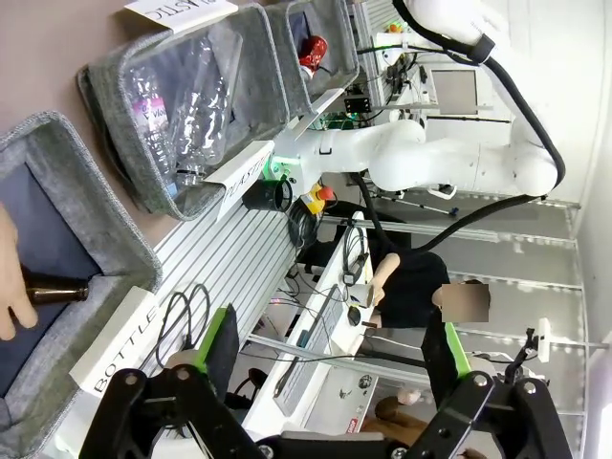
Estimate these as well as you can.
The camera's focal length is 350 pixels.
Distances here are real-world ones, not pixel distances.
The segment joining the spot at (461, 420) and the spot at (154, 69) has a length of 54 cm.
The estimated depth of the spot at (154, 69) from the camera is 45 cm.
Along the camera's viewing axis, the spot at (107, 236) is 38 cm out.
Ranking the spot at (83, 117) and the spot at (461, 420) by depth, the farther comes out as the spot at (83, 117).
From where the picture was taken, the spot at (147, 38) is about 32 cm away.
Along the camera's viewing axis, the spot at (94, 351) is 32 cm out.
